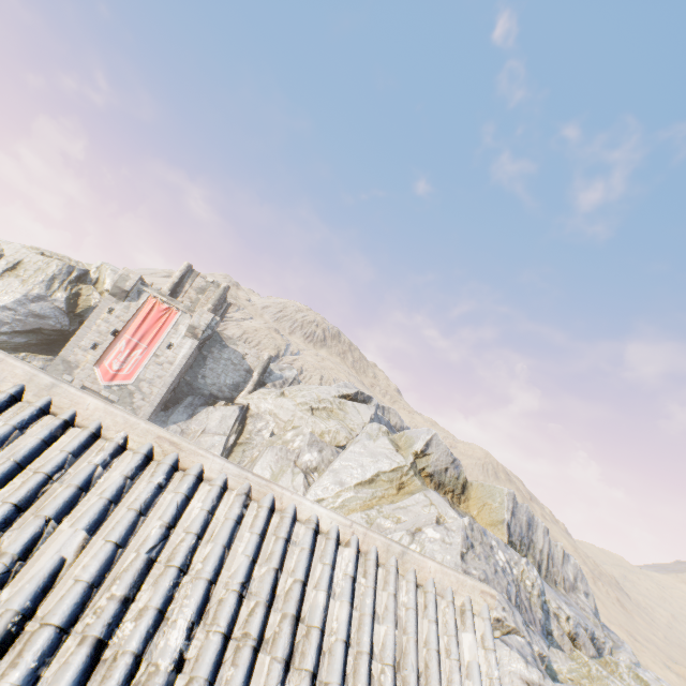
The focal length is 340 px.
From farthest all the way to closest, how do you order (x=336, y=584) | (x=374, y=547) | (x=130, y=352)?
(x=130, y=352)
(x=374, y=547)
(x=336, y=584)

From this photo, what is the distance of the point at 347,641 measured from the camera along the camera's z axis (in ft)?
7.18

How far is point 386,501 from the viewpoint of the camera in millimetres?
21875

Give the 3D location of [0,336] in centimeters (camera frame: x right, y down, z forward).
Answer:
(-2847, -58, 2852)

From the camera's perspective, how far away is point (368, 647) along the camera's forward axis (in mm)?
2205

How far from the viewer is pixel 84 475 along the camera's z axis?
214 cm

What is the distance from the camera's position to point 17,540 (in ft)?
5.87

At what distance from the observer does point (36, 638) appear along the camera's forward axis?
62.5 inches

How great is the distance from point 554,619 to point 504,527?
5079mm

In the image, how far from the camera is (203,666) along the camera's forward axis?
5.82ft

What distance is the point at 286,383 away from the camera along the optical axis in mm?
37375

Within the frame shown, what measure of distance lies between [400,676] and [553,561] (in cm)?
3070

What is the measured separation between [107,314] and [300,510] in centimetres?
3548

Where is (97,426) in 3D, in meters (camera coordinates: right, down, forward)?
(-1.72, 0.58, 2.40)

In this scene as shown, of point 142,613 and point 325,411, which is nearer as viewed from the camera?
point 142,613

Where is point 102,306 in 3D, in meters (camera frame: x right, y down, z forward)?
(-21.78, -3.35, 31.05)

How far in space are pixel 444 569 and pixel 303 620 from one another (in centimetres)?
131

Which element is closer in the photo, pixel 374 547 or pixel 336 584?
pixel 336 584

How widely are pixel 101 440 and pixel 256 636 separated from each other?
1614 mm

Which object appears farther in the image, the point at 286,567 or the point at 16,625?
the point at 286,567

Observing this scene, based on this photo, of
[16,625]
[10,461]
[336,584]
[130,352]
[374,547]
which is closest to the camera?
[16,625]

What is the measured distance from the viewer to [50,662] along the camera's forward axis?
5.17 feet

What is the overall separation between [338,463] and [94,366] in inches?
901
